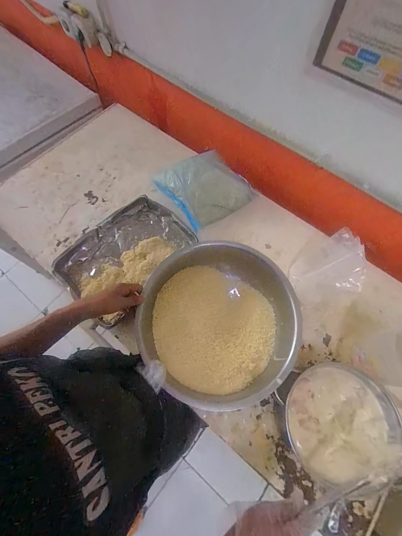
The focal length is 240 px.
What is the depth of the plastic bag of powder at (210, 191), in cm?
82.6
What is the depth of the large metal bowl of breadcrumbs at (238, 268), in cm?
62.2
